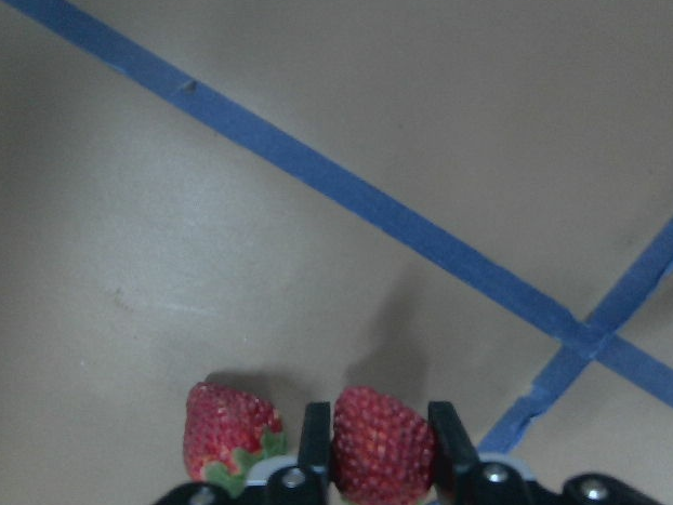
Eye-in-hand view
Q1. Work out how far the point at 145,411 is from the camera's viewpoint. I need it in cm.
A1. 17.6 centimetres

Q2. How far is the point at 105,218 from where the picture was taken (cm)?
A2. 15.9 centimetres

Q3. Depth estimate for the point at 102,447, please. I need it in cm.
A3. 18.3 centimetres

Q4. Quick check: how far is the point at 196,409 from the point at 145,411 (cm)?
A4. 3.3 centimetres

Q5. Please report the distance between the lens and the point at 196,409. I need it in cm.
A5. 15.5 centimetres

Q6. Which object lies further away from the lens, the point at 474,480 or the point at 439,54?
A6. the point at 439,54

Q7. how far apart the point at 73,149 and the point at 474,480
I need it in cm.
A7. 14.4 centimetres

